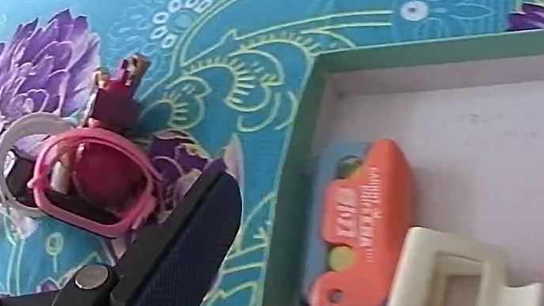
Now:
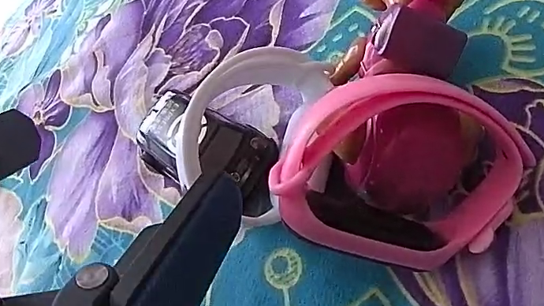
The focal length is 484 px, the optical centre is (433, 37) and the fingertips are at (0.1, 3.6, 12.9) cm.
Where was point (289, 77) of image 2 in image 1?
[53, 130]
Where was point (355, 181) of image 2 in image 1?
[77, 186]
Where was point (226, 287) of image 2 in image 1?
[27, 257]
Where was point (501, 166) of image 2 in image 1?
[146, 182]
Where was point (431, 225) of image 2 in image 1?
[115, 212]
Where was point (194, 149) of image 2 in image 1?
[4, 171]
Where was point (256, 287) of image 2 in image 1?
[41, 255]
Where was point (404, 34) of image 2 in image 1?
[101, 104]
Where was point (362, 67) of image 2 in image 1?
[89, 124]
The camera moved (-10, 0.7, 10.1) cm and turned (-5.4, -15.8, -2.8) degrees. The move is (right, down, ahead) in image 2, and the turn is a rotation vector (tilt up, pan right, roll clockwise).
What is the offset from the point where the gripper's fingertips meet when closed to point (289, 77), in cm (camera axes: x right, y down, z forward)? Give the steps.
In image 1: (53, 130)
Lens distortion: too large to triangulate
Depth ≈ 14.7 cm
Right of the camera = (x - centre x) × depth / focal length = (289 - 433) × 14.7 / 484 = -4.4 cm
Down from the camera = (y - centre y) × depth / focal length = (77 - 37) × 14.7 / 484 = 1.2 cm
Offset = (right, down, depth) - fingertips = (-4.4, 1.2, 14.7) - (0.1, 3.6, 12.9) = (-4.5, -2.4, 1.8) cm
Between the fingers? no
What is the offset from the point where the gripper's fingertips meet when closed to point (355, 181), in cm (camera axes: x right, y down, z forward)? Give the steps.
In image 1: (77, 186)
Lens distortion: too large to triangulate
Depth ≈ 12.5 cm
Right of the camera ≈ -2.1 cm
Down from the camera ≈ 3.9 cm
Offset = (right, down, depth) - fingertips = (-2.1, 3.9, 12.5) - (0.1, 3.6, 12.9) = (-2.2, 0.3, -0.4) cm
Between the fingers? maybe
